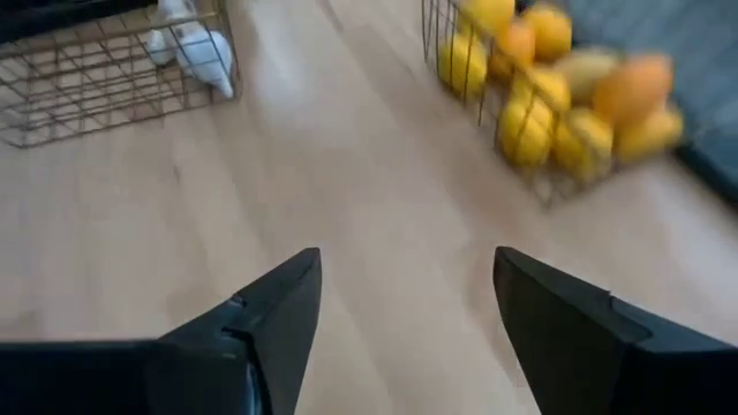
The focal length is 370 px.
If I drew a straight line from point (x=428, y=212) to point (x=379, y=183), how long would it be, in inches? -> 2.3 inches
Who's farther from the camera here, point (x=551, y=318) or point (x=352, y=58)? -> point (x=352, y=58)
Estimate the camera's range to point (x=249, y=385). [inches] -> 2.4 inches
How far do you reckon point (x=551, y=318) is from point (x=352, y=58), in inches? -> 17.9 inches
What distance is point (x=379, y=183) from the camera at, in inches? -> 15.4 inches
